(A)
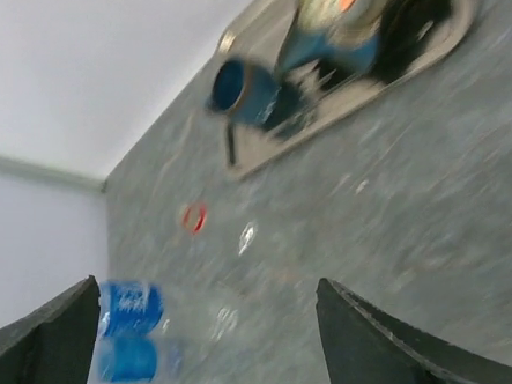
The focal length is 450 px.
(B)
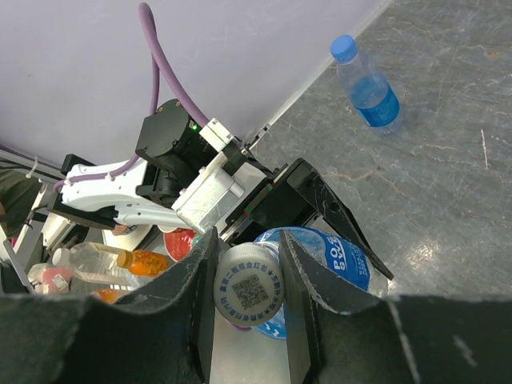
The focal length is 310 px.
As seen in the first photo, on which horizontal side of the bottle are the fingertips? right
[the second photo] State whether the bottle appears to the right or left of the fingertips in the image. right
